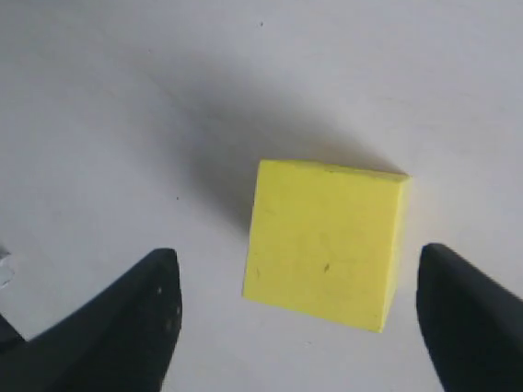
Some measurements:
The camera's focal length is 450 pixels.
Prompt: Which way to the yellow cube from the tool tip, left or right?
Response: The side of the gripper that the yellow cube is on is the right.

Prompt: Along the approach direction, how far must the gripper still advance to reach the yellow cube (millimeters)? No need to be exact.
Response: Only counting the approach direction, the yellow cube is forward of the fingertip plane by 61 millimetres.

